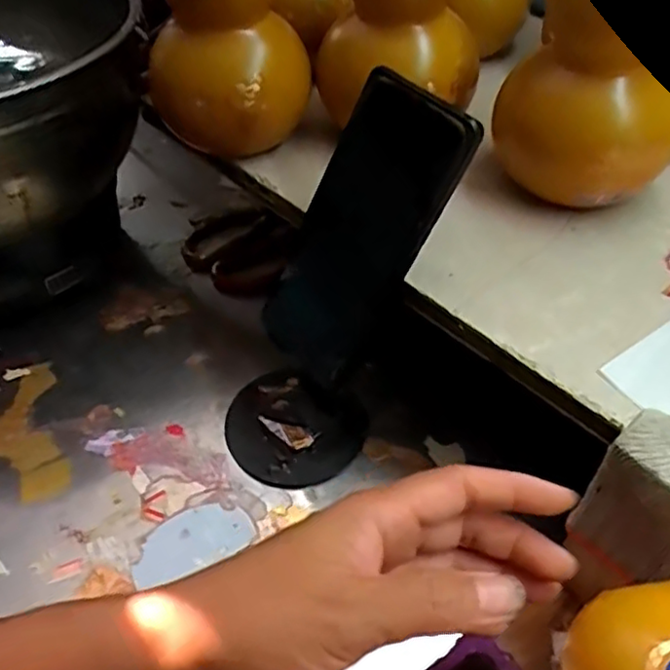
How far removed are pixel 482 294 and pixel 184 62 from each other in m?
0.217

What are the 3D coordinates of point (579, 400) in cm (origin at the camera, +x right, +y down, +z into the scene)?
(11.1, 3.0, 29.8)

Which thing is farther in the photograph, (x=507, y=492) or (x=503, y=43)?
(x=503, y=43)

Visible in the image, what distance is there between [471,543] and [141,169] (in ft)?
1.749

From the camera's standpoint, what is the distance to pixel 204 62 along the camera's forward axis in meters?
0.383

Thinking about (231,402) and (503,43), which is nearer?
(231,402)

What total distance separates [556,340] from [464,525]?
10.6cm

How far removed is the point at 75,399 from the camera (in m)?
0.456

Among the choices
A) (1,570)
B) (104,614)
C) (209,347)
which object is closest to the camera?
(104,614)

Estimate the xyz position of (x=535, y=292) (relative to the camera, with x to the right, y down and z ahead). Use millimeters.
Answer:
(105, -22, 345)

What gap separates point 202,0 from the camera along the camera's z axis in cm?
36.5

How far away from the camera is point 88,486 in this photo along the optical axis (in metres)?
0.411

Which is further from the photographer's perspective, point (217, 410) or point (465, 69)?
point (217, 410)

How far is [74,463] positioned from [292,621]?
0.263 meters

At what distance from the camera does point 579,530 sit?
0.297 m

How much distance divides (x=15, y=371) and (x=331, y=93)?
299 millimetres

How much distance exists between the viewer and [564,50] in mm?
351

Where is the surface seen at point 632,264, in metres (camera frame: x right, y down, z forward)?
(0.161, -0.038, 0.356)

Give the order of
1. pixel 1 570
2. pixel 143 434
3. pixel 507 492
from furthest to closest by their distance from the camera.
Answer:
1. pixel 143 434
2. pixel 1 570
3. pixel 507 492

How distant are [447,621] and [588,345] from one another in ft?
0.529

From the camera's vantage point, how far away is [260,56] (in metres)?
0.408

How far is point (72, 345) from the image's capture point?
50.1cm

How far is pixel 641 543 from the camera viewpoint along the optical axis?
269mm
